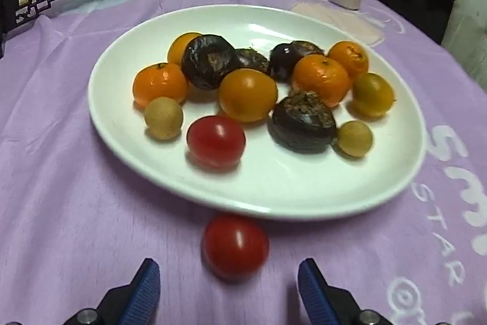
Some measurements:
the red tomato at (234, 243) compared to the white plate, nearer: the red tomato
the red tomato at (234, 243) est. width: 0.029m
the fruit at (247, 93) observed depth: 0.161m
